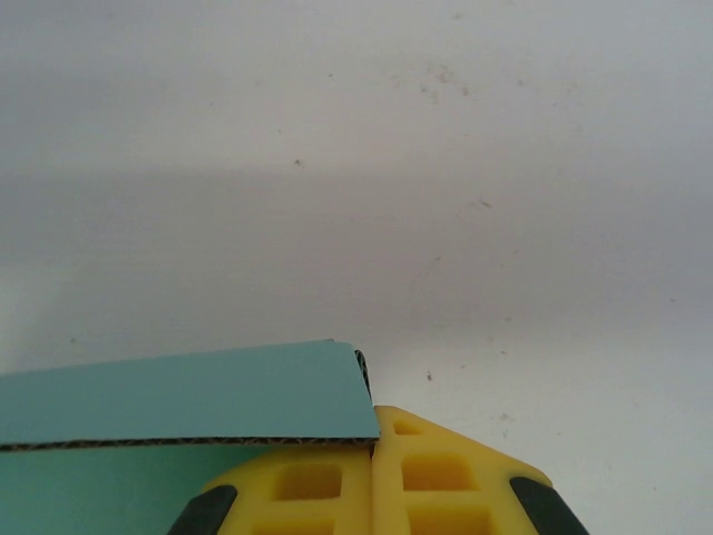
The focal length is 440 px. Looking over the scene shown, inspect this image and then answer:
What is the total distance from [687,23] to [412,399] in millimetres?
301

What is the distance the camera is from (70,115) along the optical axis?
0.216m

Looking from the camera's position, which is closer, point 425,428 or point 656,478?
point 425,428

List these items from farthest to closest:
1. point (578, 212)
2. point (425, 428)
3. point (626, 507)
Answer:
point (578, 212) > point (626, 507) > point (425, 428)

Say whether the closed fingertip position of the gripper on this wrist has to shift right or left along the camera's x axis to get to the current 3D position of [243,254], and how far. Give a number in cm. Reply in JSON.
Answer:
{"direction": "left", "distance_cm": 5.7}

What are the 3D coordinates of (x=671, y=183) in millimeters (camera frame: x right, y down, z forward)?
(182, -49, 251)

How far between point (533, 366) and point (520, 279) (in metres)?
0.044

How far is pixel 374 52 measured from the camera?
24.7cm

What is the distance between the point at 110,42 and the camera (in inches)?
8.98

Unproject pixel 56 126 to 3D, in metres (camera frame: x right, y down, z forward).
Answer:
(-0.150, -0.070, 0.214)

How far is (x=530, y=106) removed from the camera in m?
0.251

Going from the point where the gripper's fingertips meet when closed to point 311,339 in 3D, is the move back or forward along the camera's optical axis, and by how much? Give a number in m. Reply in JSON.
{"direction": "forward", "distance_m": 0.111}

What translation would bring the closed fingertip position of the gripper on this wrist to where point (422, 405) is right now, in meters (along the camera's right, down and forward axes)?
(0.029, 0.029, 0.110)

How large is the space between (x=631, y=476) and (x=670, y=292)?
0.098 metres

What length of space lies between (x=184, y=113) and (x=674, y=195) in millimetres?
277

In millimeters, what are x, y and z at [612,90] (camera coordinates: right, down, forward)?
(154, -107, 261)

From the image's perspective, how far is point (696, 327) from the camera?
0.756 feet

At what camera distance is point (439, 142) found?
238 millimetres

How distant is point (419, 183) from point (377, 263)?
0.165ft

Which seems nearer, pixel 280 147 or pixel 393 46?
pixel 280 147

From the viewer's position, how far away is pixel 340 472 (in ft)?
0.227

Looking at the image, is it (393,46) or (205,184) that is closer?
(205,184)

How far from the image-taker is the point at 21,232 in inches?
7.87

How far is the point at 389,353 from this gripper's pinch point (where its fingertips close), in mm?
115

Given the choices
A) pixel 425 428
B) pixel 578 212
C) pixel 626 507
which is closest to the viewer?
pixel 425 428

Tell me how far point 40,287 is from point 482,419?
21.3 cm

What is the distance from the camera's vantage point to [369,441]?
76mm
